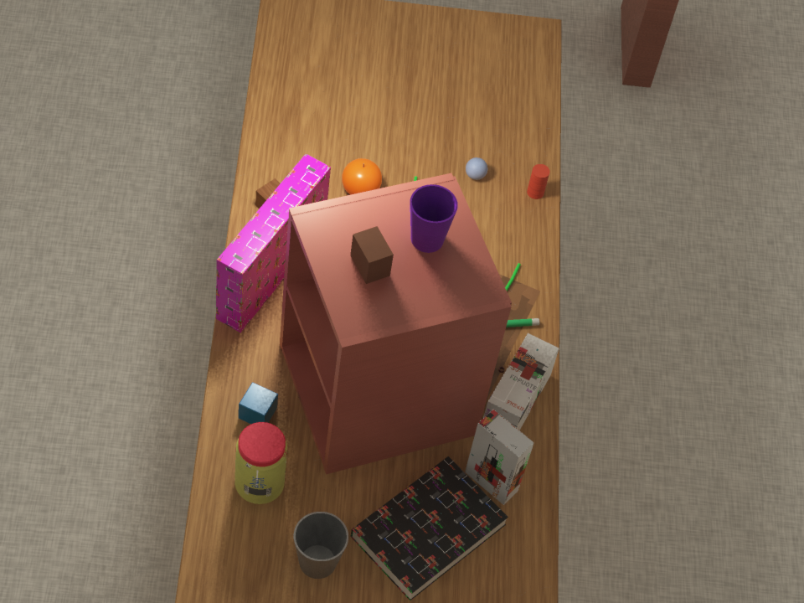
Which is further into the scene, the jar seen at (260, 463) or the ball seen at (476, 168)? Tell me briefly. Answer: The ball lies farther out.
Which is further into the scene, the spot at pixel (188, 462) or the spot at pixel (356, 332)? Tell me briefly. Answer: The spot at pixel (188, 462) lies farther out.
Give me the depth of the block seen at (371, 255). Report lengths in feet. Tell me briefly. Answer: Estimated at 8.7 feet.
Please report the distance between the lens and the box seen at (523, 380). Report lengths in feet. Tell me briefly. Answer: It's roughly 9.8 feet from the lens.
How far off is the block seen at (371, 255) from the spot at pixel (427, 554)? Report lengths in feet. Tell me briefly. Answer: approx 1.8 feet
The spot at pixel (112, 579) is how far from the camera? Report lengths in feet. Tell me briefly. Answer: 11.5 feet.
